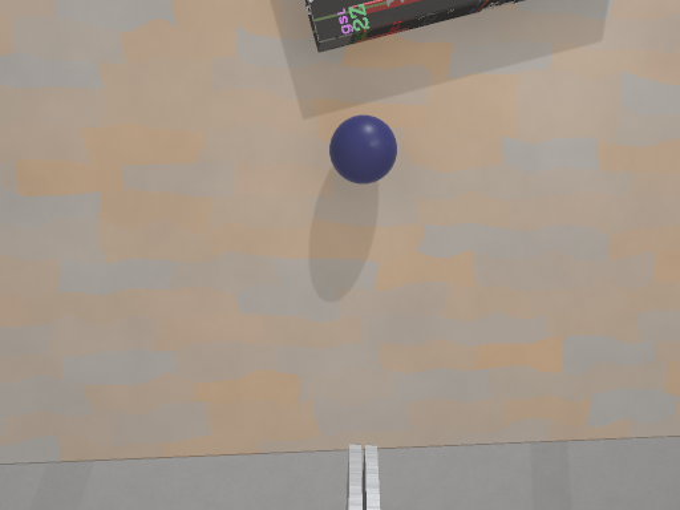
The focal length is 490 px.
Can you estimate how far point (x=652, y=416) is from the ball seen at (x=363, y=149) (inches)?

11.9 in.

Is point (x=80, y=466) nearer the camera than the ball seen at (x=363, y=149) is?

Nope.

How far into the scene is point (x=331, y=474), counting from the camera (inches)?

50.5 in.

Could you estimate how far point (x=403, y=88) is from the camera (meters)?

0.330 m.

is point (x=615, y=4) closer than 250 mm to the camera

Nope.

